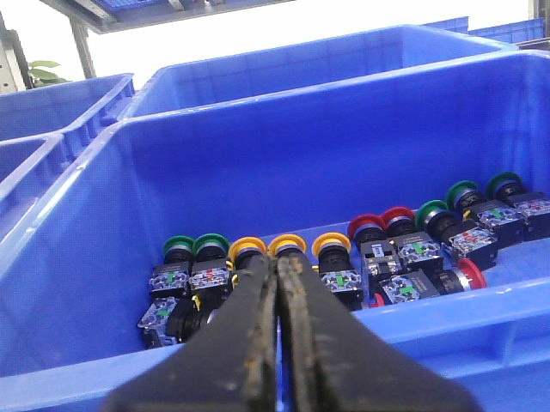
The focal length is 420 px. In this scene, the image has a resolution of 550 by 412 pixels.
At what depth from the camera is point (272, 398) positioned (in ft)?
0.235

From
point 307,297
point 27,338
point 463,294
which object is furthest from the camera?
point 27,338

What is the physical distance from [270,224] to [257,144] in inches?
3.77

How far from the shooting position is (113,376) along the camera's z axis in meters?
0.138

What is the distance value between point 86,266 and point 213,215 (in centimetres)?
18.5

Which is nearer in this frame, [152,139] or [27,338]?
[27,338]

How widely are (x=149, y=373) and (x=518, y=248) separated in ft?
1.370

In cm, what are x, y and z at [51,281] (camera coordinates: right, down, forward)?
(-12.7, 5.3, 24.0)

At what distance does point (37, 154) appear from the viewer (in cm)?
36.3

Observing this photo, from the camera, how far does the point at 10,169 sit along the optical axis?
16.30 inches

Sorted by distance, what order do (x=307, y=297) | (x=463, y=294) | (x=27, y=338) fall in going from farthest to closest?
(x=27, y=338) > (x=463, y=294) > (x=307, y=297)

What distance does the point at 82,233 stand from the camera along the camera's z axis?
28.9 cm

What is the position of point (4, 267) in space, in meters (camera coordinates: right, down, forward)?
(-0.132, 0.039, 0.207)

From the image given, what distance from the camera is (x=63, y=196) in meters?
0.275

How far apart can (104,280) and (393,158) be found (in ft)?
0.992

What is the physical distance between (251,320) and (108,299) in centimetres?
26.0

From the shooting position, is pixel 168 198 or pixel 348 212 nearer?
pixel 168 198

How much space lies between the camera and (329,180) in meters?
0.453

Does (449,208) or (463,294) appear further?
(449,208)

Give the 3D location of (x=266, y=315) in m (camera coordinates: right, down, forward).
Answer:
(-0.002, 0.026, 0.086)

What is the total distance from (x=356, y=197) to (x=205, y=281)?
189mm

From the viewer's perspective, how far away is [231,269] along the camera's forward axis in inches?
15.83

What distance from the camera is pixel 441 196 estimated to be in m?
0.474
